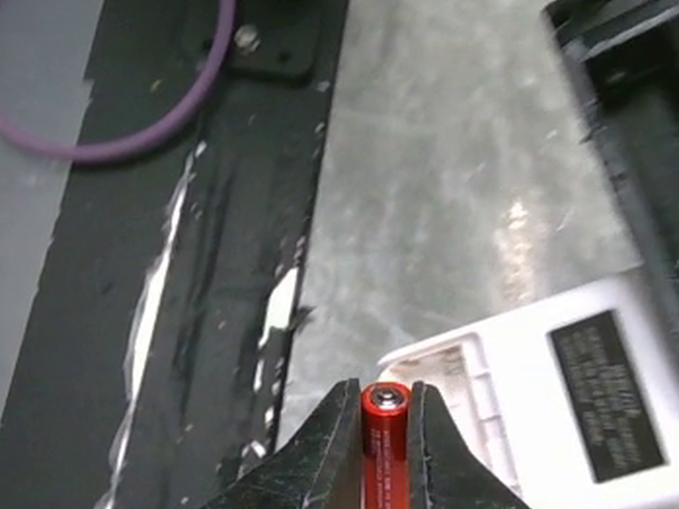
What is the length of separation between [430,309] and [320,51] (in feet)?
0.510

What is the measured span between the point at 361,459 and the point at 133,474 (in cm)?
22.6

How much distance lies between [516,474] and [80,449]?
22.8 centimetres

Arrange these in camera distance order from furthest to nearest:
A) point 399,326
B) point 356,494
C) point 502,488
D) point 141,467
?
point 399,326, point 141,467, point 356,494, point 502,488

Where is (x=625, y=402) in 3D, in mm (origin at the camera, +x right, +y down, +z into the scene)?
(63, 33, 164)

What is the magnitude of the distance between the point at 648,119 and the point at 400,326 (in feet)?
0.699

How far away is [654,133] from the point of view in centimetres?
16.5

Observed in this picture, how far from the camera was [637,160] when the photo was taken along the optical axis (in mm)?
166

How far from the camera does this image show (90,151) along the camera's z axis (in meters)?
0.386

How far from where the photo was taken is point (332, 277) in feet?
1.231

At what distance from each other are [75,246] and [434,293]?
172 millimetres

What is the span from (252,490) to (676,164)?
0.390 ft

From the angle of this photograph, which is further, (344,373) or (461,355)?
(344,373)

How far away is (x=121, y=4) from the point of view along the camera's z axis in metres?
0.430

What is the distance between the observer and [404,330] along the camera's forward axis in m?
0.365

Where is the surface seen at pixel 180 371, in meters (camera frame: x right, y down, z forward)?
(-0.072, 0.054, 0.355)

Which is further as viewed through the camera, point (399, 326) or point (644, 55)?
point (399, 326)

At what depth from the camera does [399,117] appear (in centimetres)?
41.0

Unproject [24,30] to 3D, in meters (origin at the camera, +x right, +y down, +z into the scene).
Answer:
(-0.163, -0.116, 0.423)

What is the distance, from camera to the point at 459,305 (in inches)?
14.56

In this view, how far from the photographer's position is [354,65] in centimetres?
42.3

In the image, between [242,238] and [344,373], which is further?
[242,238]

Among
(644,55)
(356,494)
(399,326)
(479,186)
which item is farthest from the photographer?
(479,186)
